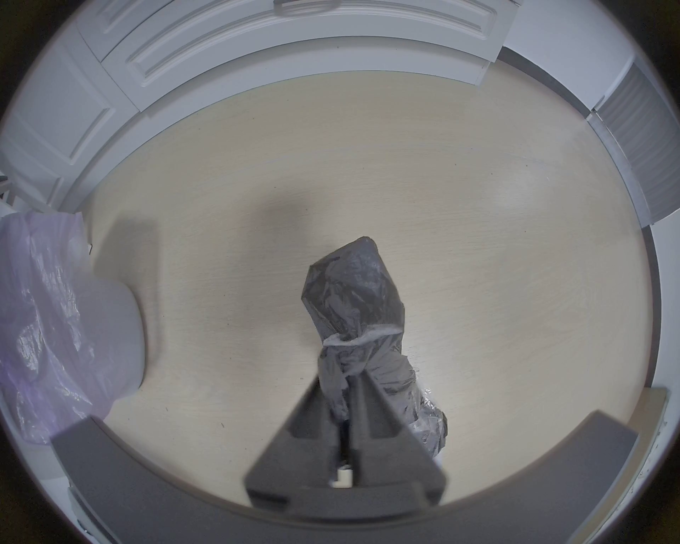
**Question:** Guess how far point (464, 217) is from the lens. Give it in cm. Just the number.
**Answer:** 18.5

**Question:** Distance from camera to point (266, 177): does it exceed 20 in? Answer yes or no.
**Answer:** no

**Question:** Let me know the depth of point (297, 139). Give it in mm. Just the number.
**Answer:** 217

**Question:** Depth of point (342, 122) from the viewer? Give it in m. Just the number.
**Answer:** 0.222

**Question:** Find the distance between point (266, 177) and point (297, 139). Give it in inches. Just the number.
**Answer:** 3.0

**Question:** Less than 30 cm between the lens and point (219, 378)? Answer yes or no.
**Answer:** yes

